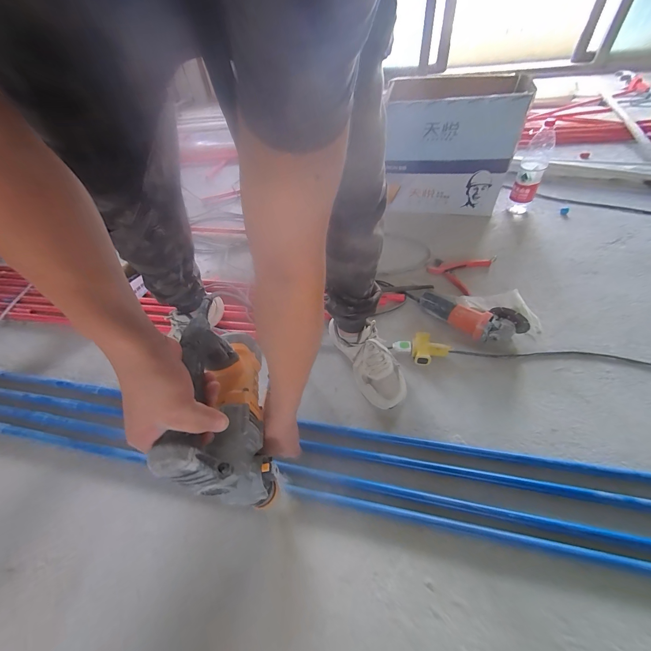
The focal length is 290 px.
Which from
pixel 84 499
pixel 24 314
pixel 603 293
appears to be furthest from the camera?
pixel 24 314

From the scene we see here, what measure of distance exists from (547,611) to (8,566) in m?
0.949

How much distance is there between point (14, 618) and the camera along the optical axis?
49.8cm

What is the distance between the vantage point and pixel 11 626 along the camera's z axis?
0.492 meters

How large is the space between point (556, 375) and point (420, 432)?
37.7 centimetres

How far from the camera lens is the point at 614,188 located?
118.8cm

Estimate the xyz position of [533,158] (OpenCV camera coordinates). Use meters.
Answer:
(0.803, -0.643, 1.107)

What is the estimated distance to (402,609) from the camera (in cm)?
45.9

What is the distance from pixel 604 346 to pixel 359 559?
792mm

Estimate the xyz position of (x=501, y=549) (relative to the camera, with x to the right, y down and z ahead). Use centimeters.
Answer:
(30.5, 38.8, 49.8)

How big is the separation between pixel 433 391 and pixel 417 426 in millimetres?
105

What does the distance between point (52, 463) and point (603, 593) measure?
112.4 centimetres

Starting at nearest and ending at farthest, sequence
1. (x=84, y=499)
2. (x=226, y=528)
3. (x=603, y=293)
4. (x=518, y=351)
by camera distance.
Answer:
(x=226, y=528) < (x=84, y=499) < (x=518, y=351) < (x=603, y=293)

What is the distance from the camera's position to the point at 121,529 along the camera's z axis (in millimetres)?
575

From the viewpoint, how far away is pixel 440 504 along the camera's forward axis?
0.537m

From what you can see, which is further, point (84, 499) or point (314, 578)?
point (84, 499)

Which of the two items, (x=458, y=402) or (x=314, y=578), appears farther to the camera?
(x=458, y=402)

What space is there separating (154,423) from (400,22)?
2.474 metres

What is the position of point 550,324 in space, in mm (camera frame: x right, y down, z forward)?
(627, -2, 800)

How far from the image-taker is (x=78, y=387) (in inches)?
30.53

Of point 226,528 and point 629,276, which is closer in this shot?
point 226,528

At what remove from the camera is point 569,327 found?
2.607ft

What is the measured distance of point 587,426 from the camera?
61.9 cm
